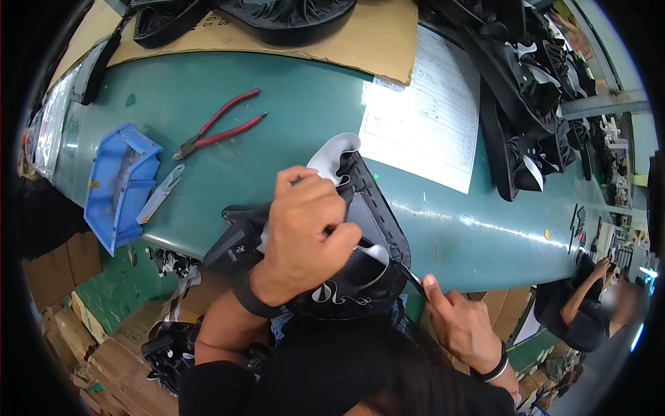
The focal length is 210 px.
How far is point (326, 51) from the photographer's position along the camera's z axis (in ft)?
0.815

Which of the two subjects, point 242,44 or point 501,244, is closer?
point 242,44

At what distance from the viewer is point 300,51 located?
9.61 inches

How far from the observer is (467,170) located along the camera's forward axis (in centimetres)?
31.7

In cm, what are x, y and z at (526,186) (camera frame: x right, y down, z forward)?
(31.3, -3.0, 25.5)

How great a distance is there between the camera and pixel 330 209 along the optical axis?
0.570 ft

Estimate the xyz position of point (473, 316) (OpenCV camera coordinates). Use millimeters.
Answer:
(153, 128, 185)

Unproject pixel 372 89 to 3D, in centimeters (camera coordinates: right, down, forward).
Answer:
(4.7, -16.9, 28.1)

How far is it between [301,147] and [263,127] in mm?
61

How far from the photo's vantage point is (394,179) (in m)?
0.298

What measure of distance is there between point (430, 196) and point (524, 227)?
0.992ft

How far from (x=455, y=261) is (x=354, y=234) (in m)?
0.256

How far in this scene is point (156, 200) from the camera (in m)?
0.228

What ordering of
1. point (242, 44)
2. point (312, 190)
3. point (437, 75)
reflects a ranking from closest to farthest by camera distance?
point (312, 190), point (242, 44), point (437, 75)

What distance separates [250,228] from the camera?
0.219 m

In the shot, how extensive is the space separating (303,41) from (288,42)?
0.023 meters

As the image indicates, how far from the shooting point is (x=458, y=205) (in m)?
0.318

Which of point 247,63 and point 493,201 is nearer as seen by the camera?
point 247,63

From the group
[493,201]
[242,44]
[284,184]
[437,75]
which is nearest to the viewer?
[284,184]

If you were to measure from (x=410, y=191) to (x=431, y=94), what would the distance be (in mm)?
168

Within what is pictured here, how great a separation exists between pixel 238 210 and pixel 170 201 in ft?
0.469

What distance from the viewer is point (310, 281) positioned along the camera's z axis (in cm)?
16.9
